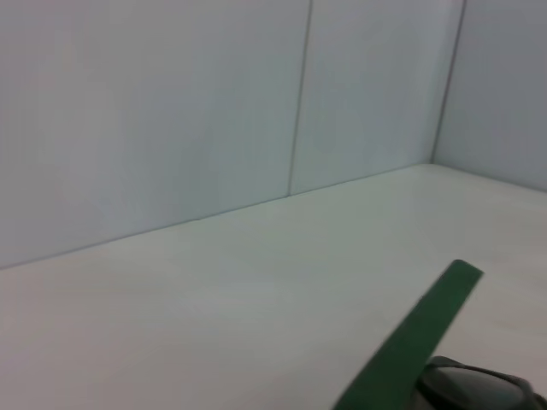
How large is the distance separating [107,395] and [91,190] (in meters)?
0.183

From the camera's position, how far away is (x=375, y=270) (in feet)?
1.473

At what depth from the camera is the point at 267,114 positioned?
526 millimetres

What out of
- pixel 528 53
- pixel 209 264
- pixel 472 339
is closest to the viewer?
pixel 472 339

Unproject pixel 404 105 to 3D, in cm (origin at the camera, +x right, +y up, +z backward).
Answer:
(19.3, 14.5, -73.9)

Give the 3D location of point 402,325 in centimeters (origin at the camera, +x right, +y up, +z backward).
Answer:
(5.4, -4.7, -21.0)

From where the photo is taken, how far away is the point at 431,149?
860 mm

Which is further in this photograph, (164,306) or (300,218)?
(300,218)

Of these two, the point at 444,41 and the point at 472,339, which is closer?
the point at 472,339

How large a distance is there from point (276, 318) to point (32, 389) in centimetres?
15.5

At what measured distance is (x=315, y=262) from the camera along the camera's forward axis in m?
0.448

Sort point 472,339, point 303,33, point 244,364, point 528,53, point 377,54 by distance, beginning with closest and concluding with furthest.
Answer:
1. point 244,364
2. point 472,339
3. point 303,33
4. point 377,54
5. point 528,53

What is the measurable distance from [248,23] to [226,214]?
0.601ft

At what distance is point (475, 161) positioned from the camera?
0.829 meters

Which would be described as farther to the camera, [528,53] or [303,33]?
[528,53]

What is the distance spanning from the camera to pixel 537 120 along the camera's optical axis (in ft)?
2.492

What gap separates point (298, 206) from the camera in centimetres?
58.0

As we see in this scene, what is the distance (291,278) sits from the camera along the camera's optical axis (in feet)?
1.366

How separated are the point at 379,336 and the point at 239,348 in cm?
9.7

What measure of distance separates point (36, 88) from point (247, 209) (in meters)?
0.251

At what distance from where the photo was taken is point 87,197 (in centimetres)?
40.4

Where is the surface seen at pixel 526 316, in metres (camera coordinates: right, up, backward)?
(0.197, -0.083, -0.403)

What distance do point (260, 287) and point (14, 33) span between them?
237mm
